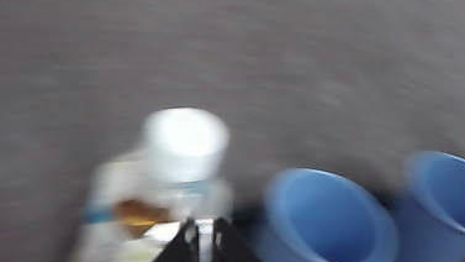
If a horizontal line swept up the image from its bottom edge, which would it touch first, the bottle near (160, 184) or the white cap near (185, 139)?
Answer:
the bottle
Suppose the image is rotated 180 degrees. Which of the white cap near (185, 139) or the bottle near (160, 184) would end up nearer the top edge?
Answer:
the bottle
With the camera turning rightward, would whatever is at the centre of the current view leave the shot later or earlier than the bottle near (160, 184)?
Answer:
later
